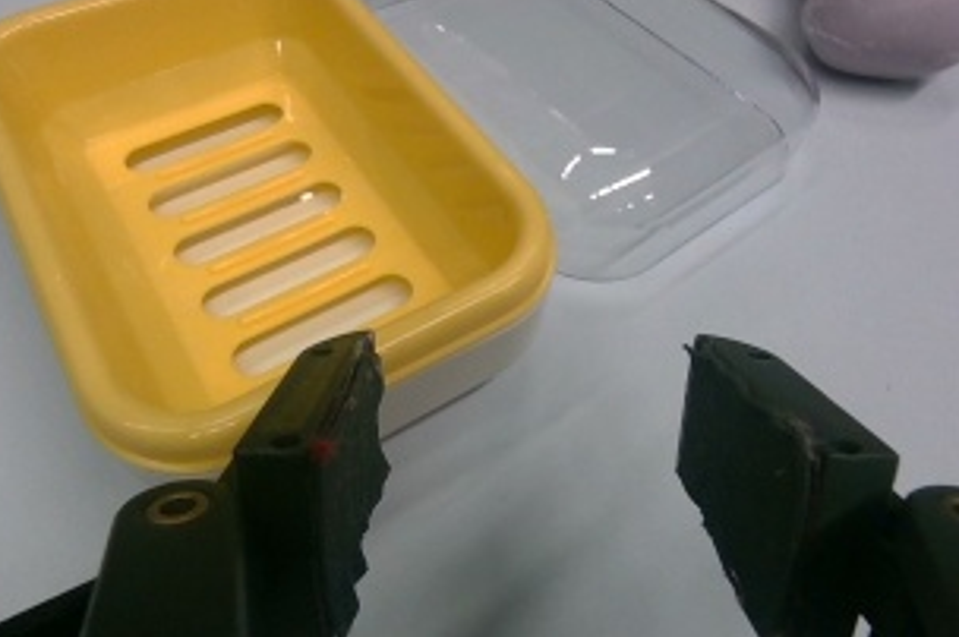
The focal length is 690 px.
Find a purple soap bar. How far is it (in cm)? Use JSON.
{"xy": [894, 33], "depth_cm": 19.8}
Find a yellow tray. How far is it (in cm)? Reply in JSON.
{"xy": [263, 200], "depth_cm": 17.2}
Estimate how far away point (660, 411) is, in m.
0.16
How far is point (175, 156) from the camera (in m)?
0.18
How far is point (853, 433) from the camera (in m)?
0.07
